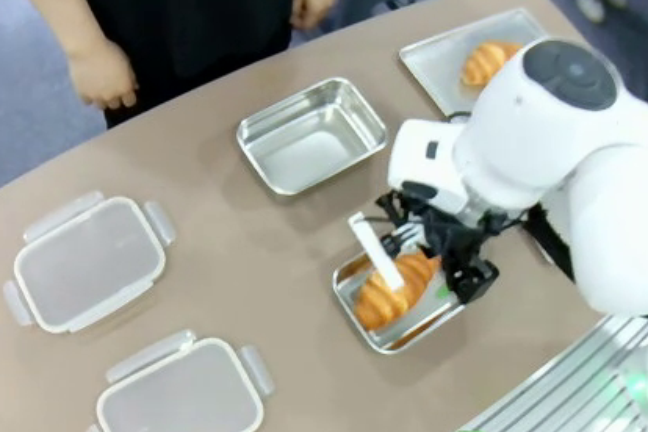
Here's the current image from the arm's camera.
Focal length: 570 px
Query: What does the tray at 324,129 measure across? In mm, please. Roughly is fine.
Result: 124
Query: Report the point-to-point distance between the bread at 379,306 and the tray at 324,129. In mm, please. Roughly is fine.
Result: 278
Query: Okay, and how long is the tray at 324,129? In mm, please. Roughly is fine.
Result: 183
